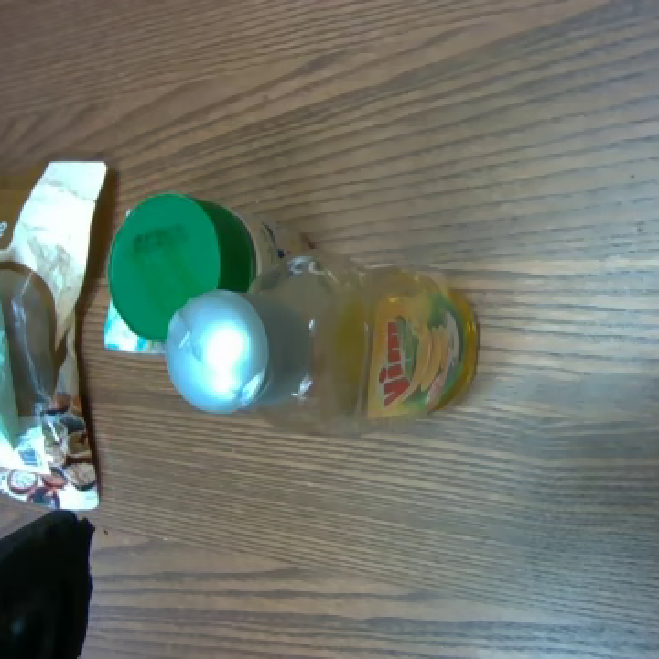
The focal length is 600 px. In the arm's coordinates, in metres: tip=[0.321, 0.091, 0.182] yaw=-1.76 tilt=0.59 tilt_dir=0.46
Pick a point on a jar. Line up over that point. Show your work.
Jar: at (183, 268)
Spot straight below the gripper: (559, 416)
Gap right in the picture ≈ -0.145 m
Gap up in the picture ≈ 0.064 m
Picture right, in the arm's axes = (cos(yaw), sin(yaw)) = (cos(-1.76), sin(-1.76)) = (-0.188, -0.982)
Picture up, in the arm's axes = (-sin(yaw), cos(yaw)) = (0.982, -0.188)
Move = gap right × picture right + gap up × picture up = -0.145 × (-0.188, -0.982) + 0.064 × (0.982, -0.188) = (0.090, 0.130) m
Goal = tip + move = (0.321, 0.091) + (0.090, 0.130) = (0.411, 0.221) m
Length of the move = √(0.090² + 0.130²) = 0.158 m
Lined up before the move (within 0.02 m)? 0.158 ≥ 0.02, so no
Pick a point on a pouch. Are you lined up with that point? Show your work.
Pouch: at (26, 220)
Spot straight below the gripper: (559, 416)
Gap right in the picture ≈ -0.314 m
Gap up in the picture ≈ 0.107 m
Picture right, in the arm's axes = (cos(yaw), sin(yaw)) = (cos(-1.76), sin(-1.76)) = (-0.188, -0.982)
Picture up, in the arm's axes = (-sin(yaw), cos(yaw)) = (0.982, -0.188)
Move = gap right × picture right + gap up × picture up = -0.314 × (-0.188, -0.982) + 0.107 × (0.982, -0.188) = (0.164, 0.288) m
Goal = tip + move = (0.321, 0.091) + (0.164, 0.288) = (0.485, 0.379) m
Length of the move = √(0.164² + 0.288²) = 0.331 m
Lined up (within 0.02 m)? 0.331 ≥ 0.02, so no
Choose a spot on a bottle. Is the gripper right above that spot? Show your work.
Bottle: at (356, 348)
Spot straight below the gripper: (559, 416)
Gap right in the picture ≈ -0.043 m
Gap up in the picture ≈ 0.030 m
Picture right, in the arm's axes = (cos(yaw), sin(yaw)) = (cos(-1.76), sin(-1.76)) = (-0.188, -0.982)
Picture up, in the arm's axes = (-sin(yaw), cos(yaw)) = (0.982, -0.188)
Move = gap right × picture right + gap up × picture up = -0.043 × (-0.188, -0.982) + 0.030 × (0.982, -0.188) = (0.038, 0.037) m
Goal = tip + move = (0.321, 0.091) + (0.038, 0.037) = (0.359, 0.128) m
Length of the move = √(0.038² + 0.037²) = 0.053 m
Lined up (within 0.02 m)? 0.053 ≥ 0.02, so no
